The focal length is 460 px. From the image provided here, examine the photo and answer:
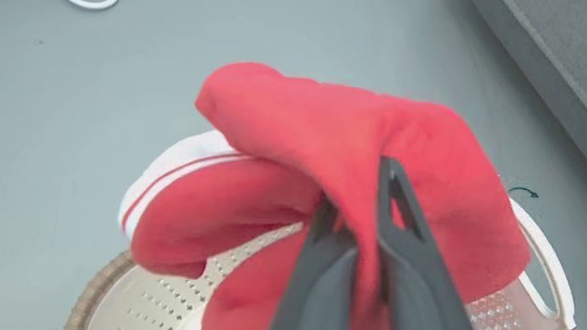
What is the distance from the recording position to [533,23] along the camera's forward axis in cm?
40.3

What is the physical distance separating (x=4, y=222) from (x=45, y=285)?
0.078m

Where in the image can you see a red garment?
[344,136]

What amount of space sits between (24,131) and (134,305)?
28.5cm

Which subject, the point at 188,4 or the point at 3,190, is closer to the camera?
the point at 3,190

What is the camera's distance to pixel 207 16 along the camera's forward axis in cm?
57.9

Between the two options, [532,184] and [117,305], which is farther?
[532,184]

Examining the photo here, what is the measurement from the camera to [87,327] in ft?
0.952

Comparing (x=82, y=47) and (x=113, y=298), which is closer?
(x=113, y=298)

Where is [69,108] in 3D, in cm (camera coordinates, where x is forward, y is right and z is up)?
(52.9, -23.4, 6.1)

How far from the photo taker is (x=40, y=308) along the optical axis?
0.447m

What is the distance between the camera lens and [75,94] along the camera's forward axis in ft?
1.760

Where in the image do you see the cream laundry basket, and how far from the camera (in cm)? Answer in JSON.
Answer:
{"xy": [95, 321], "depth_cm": 29.6}

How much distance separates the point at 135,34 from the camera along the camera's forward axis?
0.569 metres

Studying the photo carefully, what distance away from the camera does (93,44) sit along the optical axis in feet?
1.848

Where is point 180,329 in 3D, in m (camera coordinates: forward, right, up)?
(0.408, -0.092, -0.137)

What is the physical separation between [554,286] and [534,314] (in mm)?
34

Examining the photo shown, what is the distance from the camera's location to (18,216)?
1.581 ft

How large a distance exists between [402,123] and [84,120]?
480 millimetres
